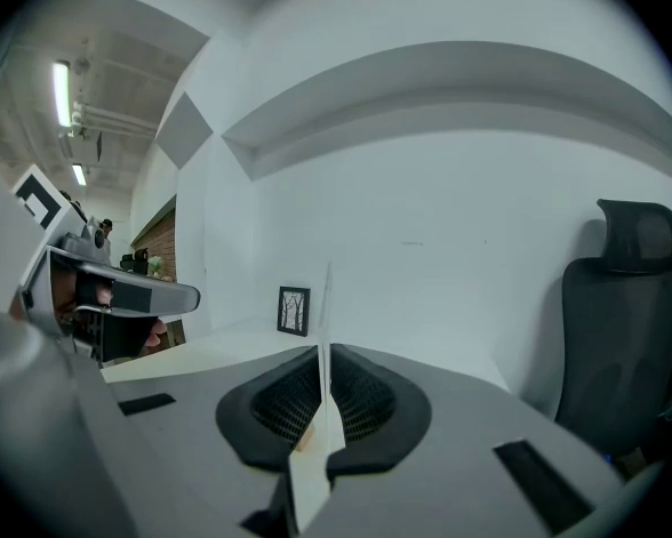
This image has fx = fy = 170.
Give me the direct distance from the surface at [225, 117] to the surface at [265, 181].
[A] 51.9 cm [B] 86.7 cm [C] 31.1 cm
[C] 31.1 cm
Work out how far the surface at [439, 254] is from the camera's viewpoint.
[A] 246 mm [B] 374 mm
[B] 374 mm
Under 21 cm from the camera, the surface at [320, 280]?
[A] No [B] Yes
[A] No
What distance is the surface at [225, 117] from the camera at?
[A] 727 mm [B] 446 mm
[B] 446 mm
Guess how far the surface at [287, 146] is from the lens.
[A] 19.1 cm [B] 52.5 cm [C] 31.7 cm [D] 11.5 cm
[B] 52.5 cm
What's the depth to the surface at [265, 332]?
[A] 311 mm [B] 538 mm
[B] 538 mm
